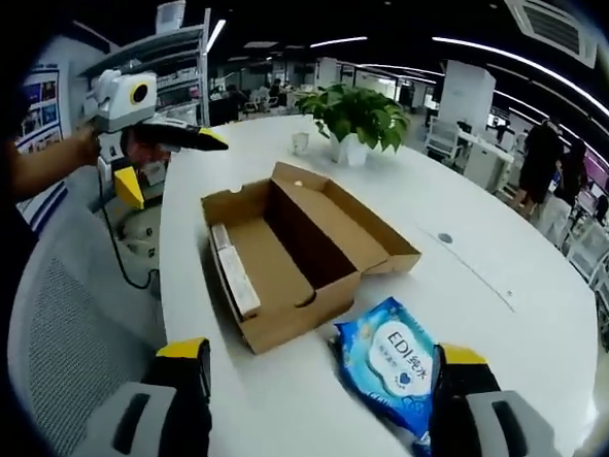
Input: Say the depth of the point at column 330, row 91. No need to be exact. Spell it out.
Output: Fifty-eight centimetres.
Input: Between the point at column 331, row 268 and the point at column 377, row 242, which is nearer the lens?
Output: The point at column 331, row 268.
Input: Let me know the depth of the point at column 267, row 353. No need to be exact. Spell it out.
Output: Twenty-five centimetres.
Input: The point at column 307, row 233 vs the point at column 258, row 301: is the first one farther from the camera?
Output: Yep.
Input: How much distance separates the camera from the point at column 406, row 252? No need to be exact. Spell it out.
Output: Thirty-six centimetres.
